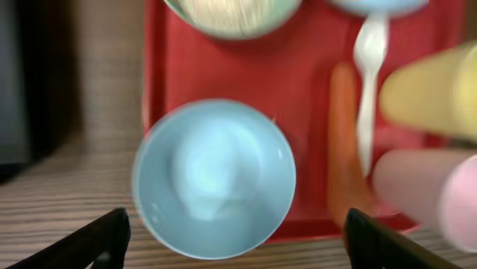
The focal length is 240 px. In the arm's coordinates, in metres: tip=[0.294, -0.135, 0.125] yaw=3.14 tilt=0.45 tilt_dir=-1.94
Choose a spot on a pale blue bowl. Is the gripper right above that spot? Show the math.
Pale blue bowl: pixel (214, 179)
Spot straight below the gripper: (213, 166)
Gap right in the image ~ 0.000 m
Gap up in the image ~ -0.013 m
Image right, in the arm's axes = (cos(yaw), sin(yaw)) = (cos(3.14), sin(3.14)) = (-1.000, 0.002)
Image up, in the arm's axes = (-sin(yaw), cos(yaw)) = (-0.002, -1.000)
Move = gap right * image right + gap up * image up = 0.000 * (-1.000, 0.002) + (-0.013) * (-0.002, -1.000) = (0.000, 0.013) m
New position = tip + move = (0.294, -0.135) + (0.000, 0.013) = (0.294, -0.122) m
Distance to move = sqrt(0.000**2 + 0.013**2) = 0.013 m
Lined up (within 0.02 m)? 0.013 < 0.02, so yes
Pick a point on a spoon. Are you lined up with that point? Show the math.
Spoon: pixel (373, 36)
Spot straight below the gripper: (213, 166)
Gap right in the image ~ 0.152 m
Gap up in the image ~ 0.123 m
Image right, in the arm's axes = (cos(yaw), sin(yaw)) = (cos(3.14), sin(3.14)) = (-1.000, 0.002)
Image up, in the arm's axes = (-sin(yaw), cos(yaw)) = (-0.002, -1.000)
Move = gap right * image right + gap up * image up = 0.152 * (-1.000, 0.002) + 0.123 * (-0.002, -1.000) = (-0.152, -0.123) m
New position = tip + move = (0.294, -0.135) + (-0.152, -0.123) = (0.142, -0.258) m
Distance to move = sqrt((-0.152)**2 + (-0.123)**2) = 0.196 m
Lined up (within 0.02 m)? 0.196 >= 0.02, so no
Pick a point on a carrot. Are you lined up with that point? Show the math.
Carrot: pixel (350, 193)
Spot straight below the gripper: (213, 166)
Gap right in the image ~ 0.119 m
Gap up in the image ~ -0.023 m
Image right, in the arm's axes = (cos(yaw), sin(yaw)) = (cos(3.14), sin(3.14)) = (-1.000, 0.002)
Image up, in the arm's axes = (-sin(yaw), cos(yaw)) = (-0.002, -1.000)
Move = gap right * image right + gap up * image up = 0.119 * (-1.000, 0.002) + (-0.023) * (-0.002, -1.000) = (-0.119, 0.023) m
New position = tip + move = (0.294, -0.135) + (-0.119, 0.023) = (0.175, -0.112) m
Distance to move = sqrt((-0.119)**2 + 0.023**2) = 0.121 m
Lined up (within 0.02 m)? 0.121 >= 0.02, so no
